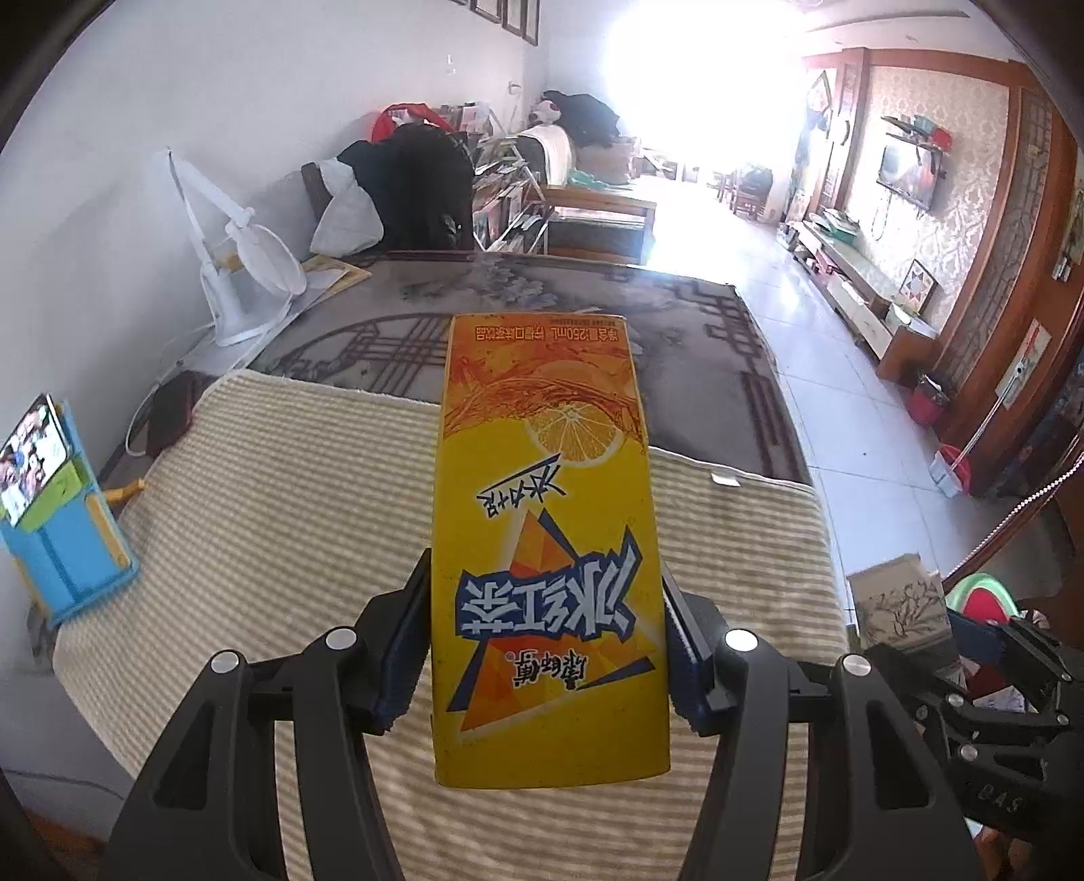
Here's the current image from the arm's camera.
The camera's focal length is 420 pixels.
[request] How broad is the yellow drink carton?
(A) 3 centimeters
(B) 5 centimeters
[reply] B
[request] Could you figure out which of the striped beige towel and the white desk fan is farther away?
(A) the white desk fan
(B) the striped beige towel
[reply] A
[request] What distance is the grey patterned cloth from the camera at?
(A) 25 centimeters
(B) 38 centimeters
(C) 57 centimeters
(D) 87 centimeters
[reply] C
